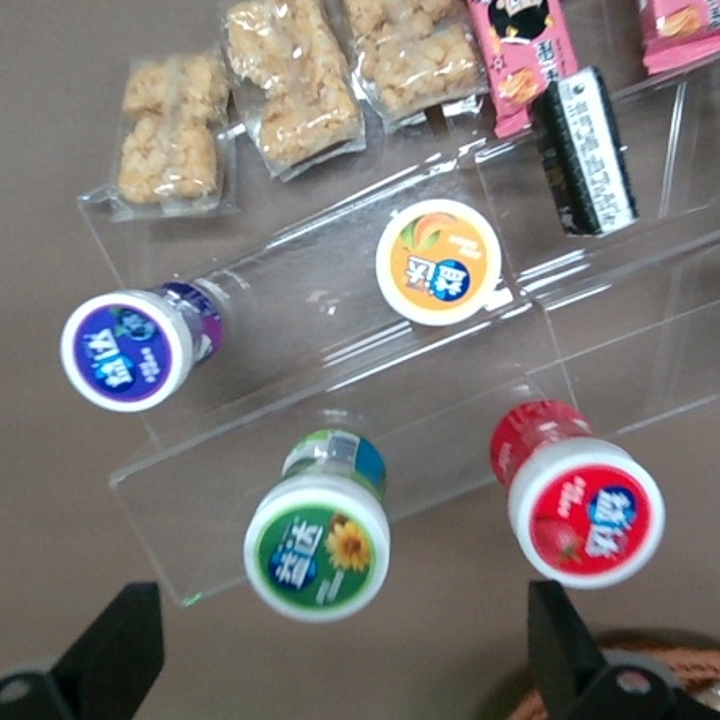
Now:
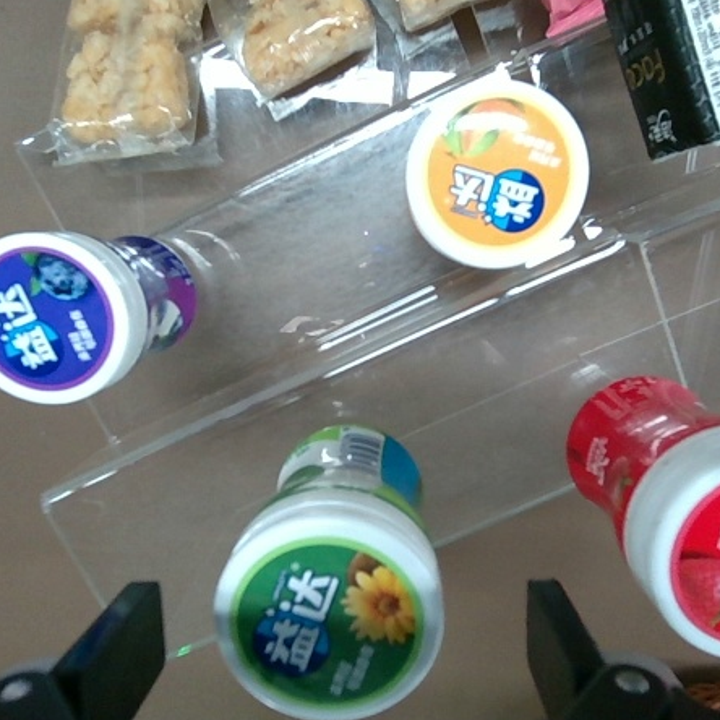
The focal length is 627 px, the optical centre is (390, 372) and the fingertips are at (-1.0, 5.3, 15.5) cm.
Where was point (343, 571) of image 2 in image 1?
[326, 523]
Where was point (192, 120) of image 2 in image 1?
[218, 186]
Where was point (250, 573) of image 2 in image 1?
[267, 524]
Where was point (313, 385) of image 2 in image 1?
[309, 399]
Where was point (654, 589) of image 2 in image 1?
[520, 539]
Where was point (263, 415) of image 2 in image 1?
[272, 421]
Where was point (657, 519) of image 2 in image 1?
[522, 497]
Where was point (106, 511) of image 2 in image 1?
[157, 489]
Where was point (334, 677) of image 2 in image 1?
[319, 590]
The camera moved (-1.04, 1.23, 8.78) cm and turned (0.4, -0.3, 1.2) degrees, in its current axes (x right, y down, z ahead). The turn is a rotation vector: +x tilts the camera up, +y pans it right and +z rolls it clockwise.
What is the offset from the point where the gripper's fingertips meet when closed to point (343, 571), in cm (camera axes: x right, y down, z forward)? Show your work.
Same point in image 1: (326, 523)
Lens distortion: small
Without the rotation = (326, 523) rotated by (-0.4, 0.3, -1.2) degrees = (332, 529)
Disparity in y = 529 - 571 = -42 px
Pixels from centre = 529 - 372 = 157 px
Depth = (focal length * move down - pixels from centre * move ahead) / disparity = (627 * 1.23 - 157 * 8.78) / (-42) = (771.21 - 1378.46) / (-42) = -607.25 / (-42) = 14.5 cm
Right of the camera = (x - centre x) * depth / focal length = (343 - 390) * 14.5 / 627 = -1.1 cm
Down from the camera = (y - centre y) * depth / focal length = (571 - 372) * 14.5 / 627 = 4.6 cm
From the fingertips = (right, down, depth) - fingertips = (-1.1, 4.6, 14.5) - (-1.0, 5.3, 15.5) = (-0.1, -0.7, -1.0) cm
If I closed now, would that point be between the fingertips? yes
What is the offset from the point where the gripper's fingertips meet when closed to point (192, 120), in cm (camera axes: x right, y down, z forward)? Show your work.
Same point in image 1: (218, 186)
Lens distortion: small
Without the rotation = (218, 186) rotated by (-0.4, 0.3, -1.2) degrees = (218, 195)
Disparity in y = 195 - 120 = 75 px
Pixels from centre = 195 - 372 = -177 px
Depth = (focal length * move down - pixels from centre * move ahead) / disparity = (627 * 1.23 - (-177) * 8.78) / 75 = (771.21 - (-1554.06)) / 75 = 2325.27 / 75 = 31.0 cm
Right of the camera = (x - centre x) * depth / focal length = (192 - 390) * 31.0 / 627 = -9.8 cm
Down from the camera = (y - centre y) * depth / focal length = (120 - 372) * 31.0 / 627 = -12.5 cm
From the fingertips = (right, down, depth) - fingertips = (-9.8, -12.5, 31.0) - (-1.0, 5.3, 15.5) = (-8.8, -17.8, 15.5) cm
If I closed now, would that point be between the fingertips? no
